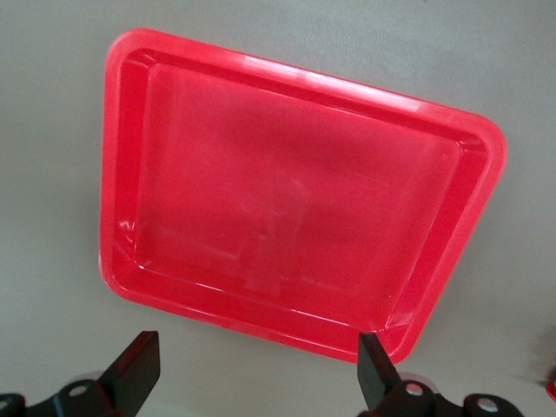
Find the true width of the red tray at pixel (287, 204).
It's about 0.331 m across.
